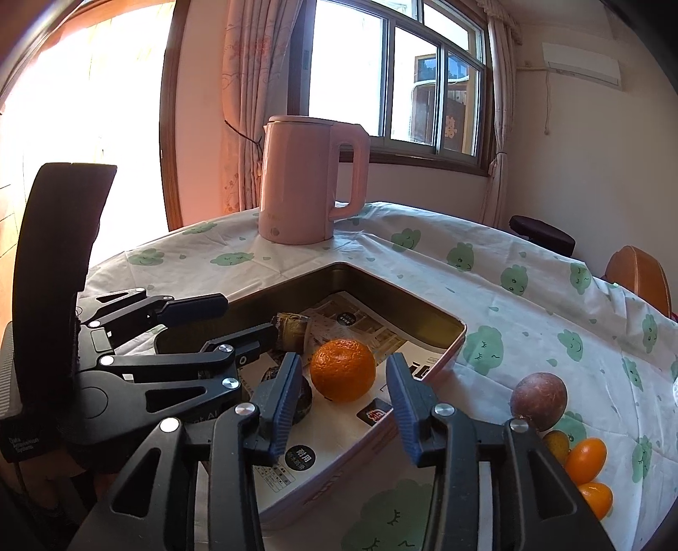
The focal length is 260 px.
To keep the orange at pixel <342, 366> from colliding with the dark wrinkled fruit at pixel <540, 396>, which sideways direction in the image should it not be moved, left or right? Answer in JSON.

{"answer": "right"}

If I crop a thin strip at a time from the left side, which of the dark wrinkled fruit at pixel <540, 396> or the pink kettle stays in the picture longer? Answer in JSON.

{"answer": "the dark wrinkled fruit"}

